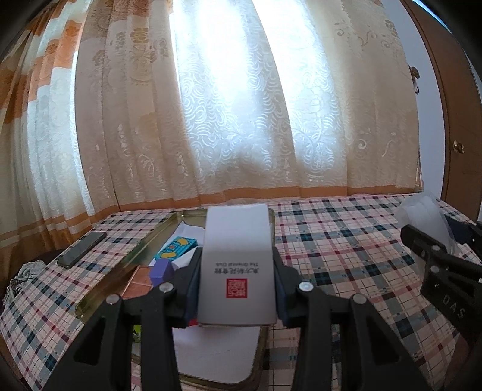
Left or right: which way does the gold tin tray near (113, 283) travel to reach the white box near (236, 287) in this shot?
right
Is the white box near (236, 287) too wide to be grasped by fingers that can open only to 0.9 in? True or false?
true
Would you say the purple block near (161, 272) is closer to the viewer than the white box near (236, 287), or farther from the viewer?
farther
